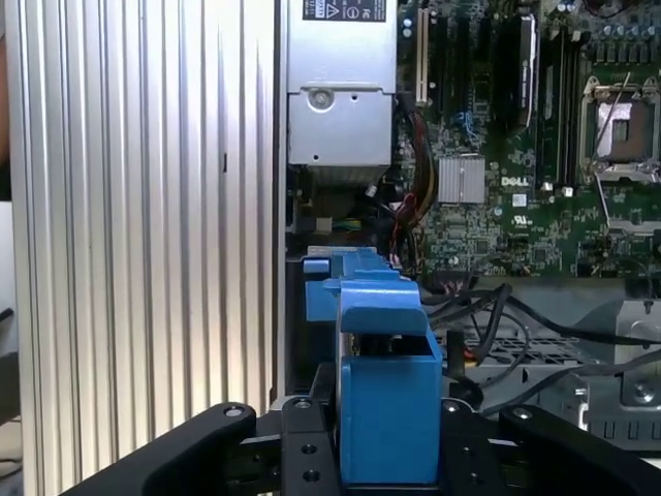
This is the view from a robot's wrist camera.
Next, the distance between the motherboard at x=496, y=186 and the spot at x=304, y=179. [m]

0.209

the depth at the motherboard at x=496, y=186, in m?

0.392

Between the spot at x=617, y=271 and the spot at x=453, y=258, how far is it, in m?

0.162

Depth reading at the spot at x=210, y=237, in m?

0.414

